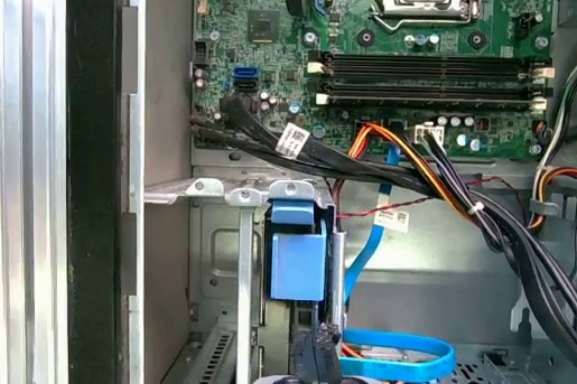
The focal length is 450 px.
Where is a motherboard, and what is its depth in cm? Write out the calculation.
Position in the image: (401, 18)
Edge pixels: (194, 26), (550, 33)
Apparent size = √((550 − 194)² + (33 − 26)²) = 356 px
True size ≈ 24.3 cm
Distance from the camera = focal length × true size / apparent size = 450 × 24.3 / 356 = 30.7 cm
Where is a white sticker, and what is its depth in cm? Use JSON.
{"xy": [294, 137], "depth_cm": 24.0}
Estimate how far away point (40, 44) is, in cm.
33.7
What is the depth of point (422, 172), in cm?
26.0
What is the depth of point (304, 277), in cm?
17.6
